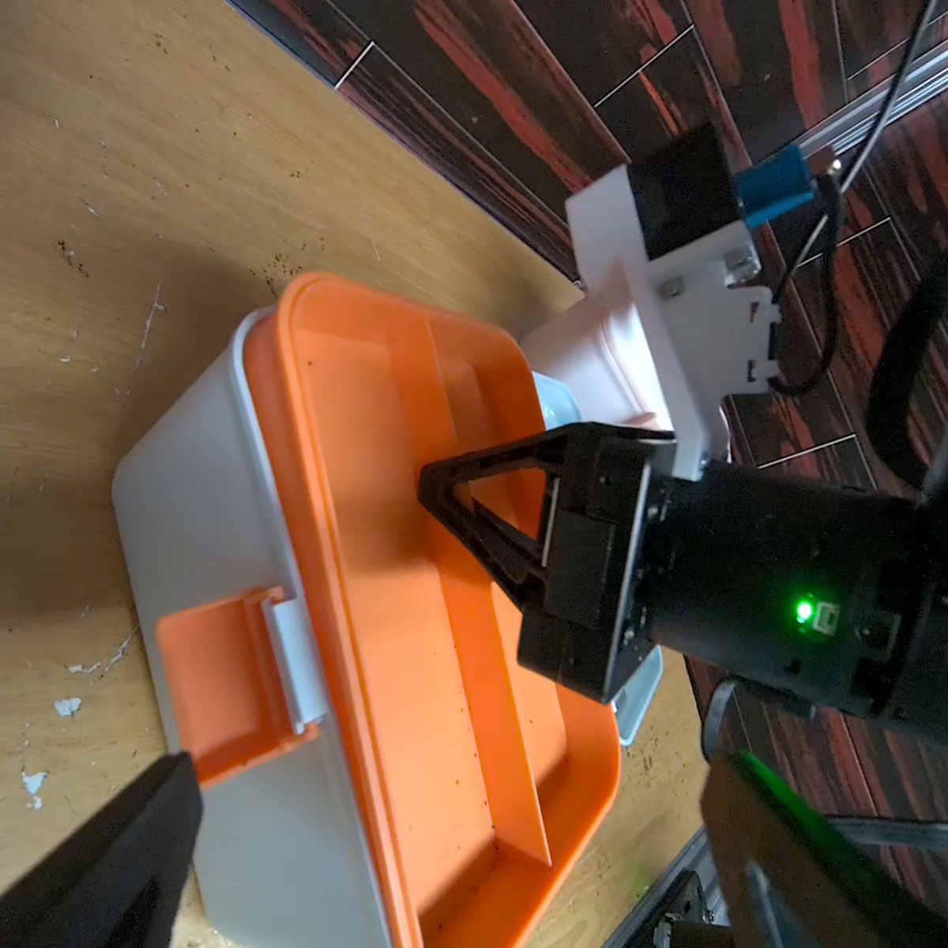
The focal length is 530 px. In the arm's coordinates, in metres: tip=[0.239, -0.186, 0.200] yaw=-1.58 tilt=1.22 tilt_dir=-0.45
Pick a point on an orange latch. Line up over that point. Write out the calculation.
Orange latch: at (233, 680)
Spot straight below the gripper: (69, 806)
Offset right in the picture ≈ -0.009 m, after correcting for the viewing angle (in raw pixels, the point is right of the landing spot)
Offset up in the picture ≈ 0.024 m
Picture right, in the arm's axes = (cos(yaw), sin(yaw)) = (cos(-1.58), sin(-1.58)) = (-0.009, -1.000)
Picture up, in the arm's axes = (-sin(yaw), cos(yaw)) = (1.000, -0.009)
Move = offset right · picture right + offset up · picture up = -0.009 · (-0.009, -1.000) + 0.024 · (1.000, -0.009) = (0.024, 0.009) m
Target = tip + move = (0.239, -0.186) + (0.024, 0.009) = (0.263, -0.177) m
Length of the move = √(0.024² + 0.009²) = 0.026 m
Lined up already (within 0.02 m)? 0.026 ≥ 0.02, so no
